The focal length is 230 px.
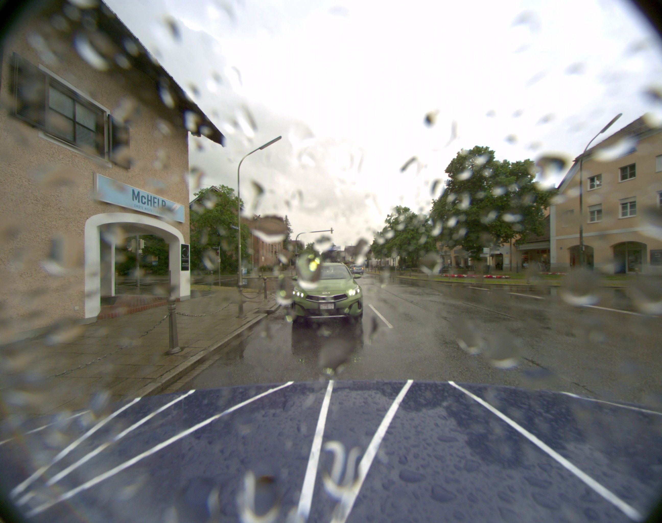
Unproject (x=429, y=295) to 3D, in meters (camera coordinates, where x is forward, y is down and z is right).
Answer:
(10.80, 1.47, 4.54)

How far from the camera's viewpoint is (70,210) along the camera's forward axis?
195 inches

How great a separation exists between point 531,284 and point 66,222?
866 inches

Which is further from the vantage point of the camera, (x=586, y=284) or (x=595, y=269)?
(x=595, y=269)

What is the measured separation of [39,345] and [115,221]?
3.05 m

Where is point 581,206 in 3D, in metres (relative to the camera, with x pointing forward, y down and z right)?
(22.78, -5.58, 24.47)

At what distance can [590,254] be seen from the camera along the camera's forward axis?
2428 cm

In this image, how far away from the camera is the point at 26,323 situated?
4276 mm

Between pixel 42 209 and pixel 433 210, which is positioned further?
pixel 433 210

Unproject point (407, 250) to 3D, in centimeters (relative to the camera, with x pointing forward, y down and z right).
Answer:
(4064, -231, 1316)

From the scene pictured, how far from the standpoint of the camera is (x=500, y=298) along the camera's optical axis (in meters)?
33.2

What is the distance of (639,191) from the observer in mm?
18691

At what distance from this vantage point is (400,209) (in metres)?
53.1

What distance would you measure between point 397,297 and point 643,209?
24.0 meters

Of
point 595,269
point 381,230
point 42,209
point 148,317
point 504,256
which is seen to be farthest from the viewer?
point 381,230

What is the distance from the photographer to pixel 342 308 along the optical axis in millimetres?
5234

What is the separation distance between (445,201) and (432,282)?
1091cm

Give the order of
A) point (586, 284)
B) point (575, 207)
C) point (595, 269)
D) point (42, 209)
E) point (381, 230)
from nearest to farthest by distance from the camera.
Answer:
point (42, 209)
point (586, 284)
point (595, 269)
point (575, 207)
point (381, 230)

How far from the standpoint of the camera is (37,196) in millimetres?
4424

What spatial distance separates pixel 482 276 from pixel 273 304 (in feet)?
65.9

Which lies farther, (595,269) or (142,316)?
(595,269)

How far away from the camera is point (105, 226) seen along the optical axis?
5.71 meters

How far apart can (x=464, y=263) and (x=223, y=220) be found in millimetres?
40068
